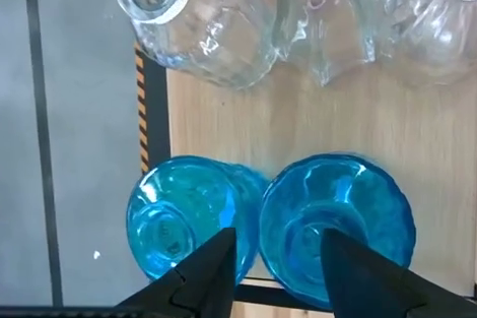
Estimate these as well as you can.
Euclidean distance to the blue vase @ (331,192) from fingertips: 2.8 cm
